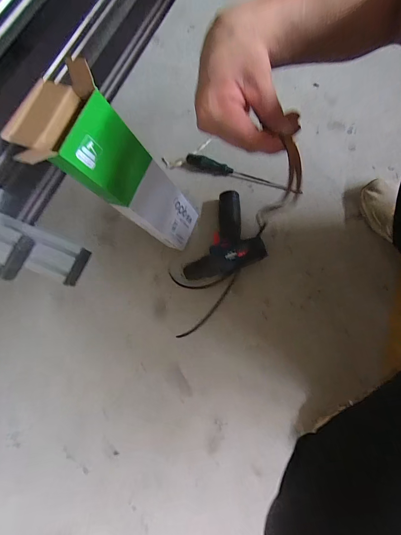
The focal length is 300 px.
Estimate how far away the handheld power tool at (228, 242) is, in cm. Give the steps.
Edge pixels: (182, 273), (259, 234)
True span across the line of sight: about 19.0 cm
Span in the image = sqrt((259 - 182)^2 + (273 - 234)^2) = 86 px
Distance = focal length * true span / span in the image = 300 * 19.0 / 86 = 66.3 cm
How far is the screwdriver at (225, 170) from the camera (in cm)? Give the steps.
Edge pixels: (185, 161), (300, 185)
True span across the line of sight: about 28.5 cm
Span in the image = sqrt((300 - 185)^2 + (185 - 161)^2) = 117 px
Distance = focal length * true span / span in the image = 300 * 28.5 / 117 = 73.1 cm
